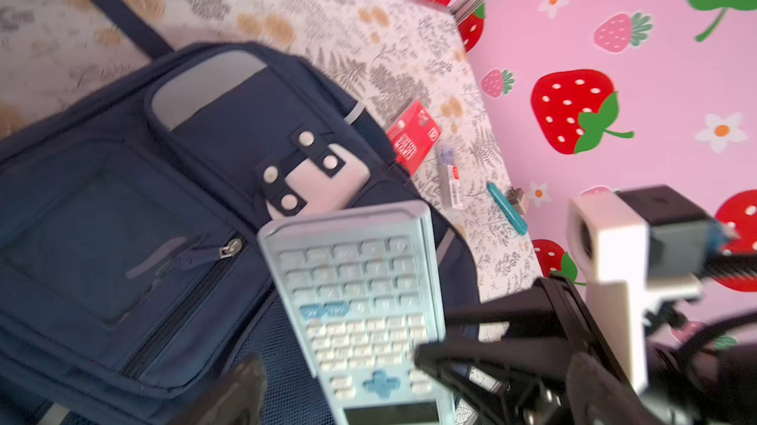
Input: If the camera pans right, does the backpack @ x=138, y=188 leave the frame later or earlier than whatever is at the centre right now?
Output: earlier
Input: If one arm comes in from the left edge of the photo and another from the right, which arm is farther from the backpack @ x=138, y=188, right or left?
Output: right
